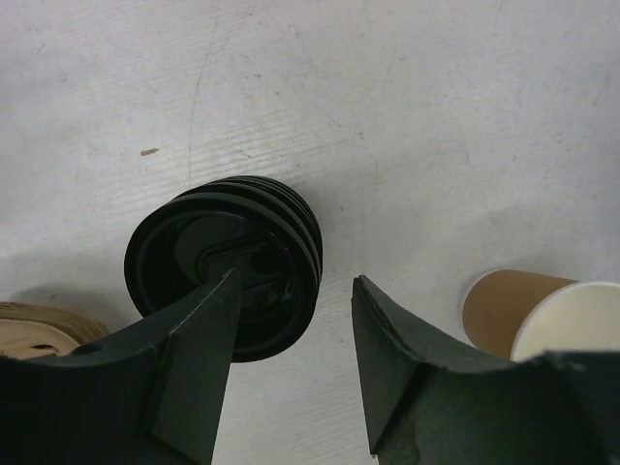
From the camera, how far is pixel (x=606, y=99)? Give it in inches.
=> Seen from the camera, pixel (x=606, y=99) lies at a depth of 10.8 in.
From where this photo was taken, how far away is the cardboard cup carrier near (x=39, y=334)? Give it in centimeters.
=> The cardboard cup carrier near (x=39, y=334) has a depth from the camera of 20.4 cm.
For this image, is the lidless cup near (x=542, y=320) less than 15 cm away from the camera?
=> Nope
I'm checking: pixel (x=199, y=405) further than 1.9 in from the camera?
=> Yep
